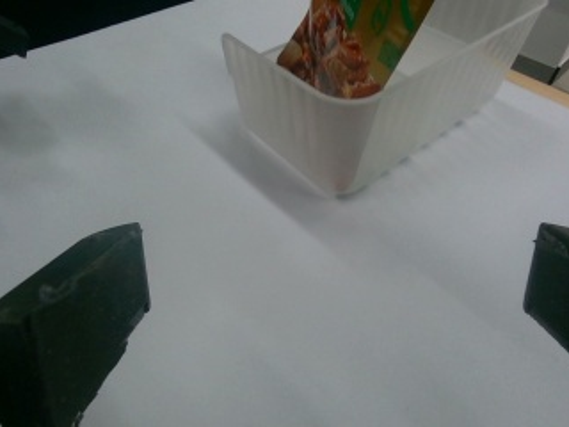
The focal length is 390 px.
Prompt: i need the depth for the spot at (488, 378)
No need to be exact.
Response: It's 20cm away.

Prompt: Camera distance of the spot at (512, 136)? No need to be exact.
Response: Depth: 33cm.

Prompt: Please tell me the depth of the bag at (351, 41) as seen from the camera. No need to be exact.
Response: It's roughly 24cm from the lens.

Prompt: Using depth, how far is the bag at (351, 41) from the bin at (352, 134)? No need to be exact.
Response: About 6cm, straight-line.

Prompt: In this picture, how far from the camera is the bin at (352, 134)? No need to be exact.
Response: Roughly 23cm from the viewpoint.

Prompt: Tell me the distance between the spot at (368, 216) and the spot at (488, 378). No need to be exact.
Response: I'd say 12cm.

